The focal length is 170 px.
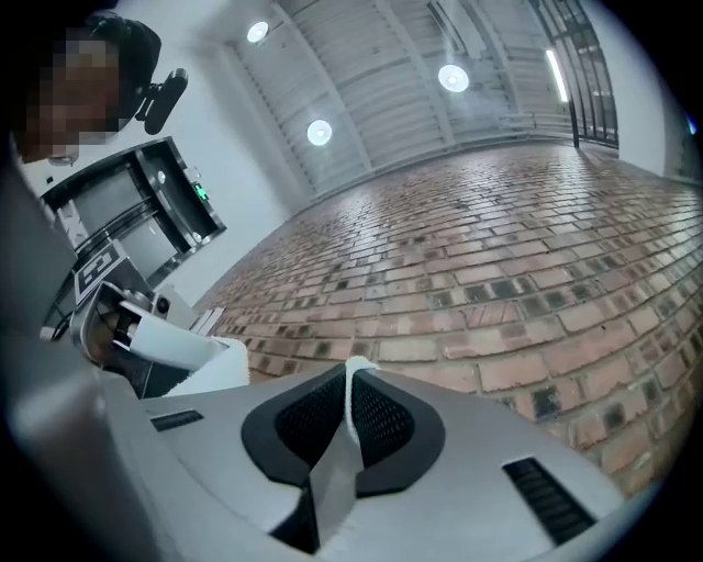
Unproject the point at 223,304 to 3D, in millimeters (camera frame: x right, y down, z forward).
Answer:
(-935, 180, 1026)

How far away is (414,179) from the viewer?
144.2 centimetres

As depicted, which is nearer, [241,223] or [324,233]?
[324,233]

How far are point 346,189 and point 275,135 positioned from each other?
234.7cm

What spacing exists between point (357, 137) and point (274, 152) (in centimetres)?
197.6

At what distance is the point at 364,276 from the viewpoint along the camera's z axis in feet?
1.796

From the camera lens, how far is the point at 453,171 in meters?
1.193

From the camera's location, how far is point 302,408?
61mm

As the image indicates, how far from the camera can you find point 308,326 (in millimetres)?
473

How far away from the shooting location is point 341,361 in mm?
338

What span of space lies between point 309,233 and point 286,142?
12.323ft

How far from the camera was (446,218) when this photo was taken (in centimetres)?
60.7

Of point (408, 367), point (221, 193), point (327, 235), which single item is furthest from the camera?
point (221, 193)

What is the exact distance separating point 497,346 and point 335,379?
0.294 metres

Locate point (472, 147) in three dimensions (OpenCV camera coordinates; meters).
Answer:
(2.339, -2.565, 2.259)

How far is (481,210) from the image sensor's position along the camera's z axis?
54.4 centimetres

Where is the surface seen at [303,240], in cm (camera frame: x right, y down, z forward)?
(-38.6, -31.4, 128.1)

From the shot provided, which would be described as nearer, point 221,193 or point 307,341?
point 307,341

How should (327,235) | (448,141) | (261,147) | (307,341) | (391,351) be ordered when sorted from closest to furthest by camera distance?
(391,351), (307,341), (327,235), (448,141), (261,147)

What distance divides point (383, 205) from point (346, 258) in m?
0.640

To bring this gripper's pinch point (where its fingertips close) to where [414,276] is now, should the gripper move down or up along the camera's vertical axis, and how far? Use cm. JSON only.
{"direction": "up", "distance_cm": 6.4}

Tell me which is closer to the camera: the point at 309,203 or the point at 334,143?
the point at 334,143

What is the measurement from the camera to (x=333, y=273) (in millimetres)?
649

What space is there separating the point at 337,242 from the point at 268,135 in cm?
424.8

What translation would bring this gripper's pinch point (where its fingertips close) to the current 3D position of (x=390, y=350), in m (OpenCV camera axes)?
(0.084, 0.088, 0.204)

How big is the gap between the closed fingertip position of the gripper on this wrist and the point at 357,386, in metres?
0.023

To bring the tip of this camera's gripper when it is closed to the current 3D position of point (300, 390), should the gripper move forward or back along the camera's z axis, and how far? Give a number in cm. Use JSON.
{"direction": "back", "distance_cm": 3.9}
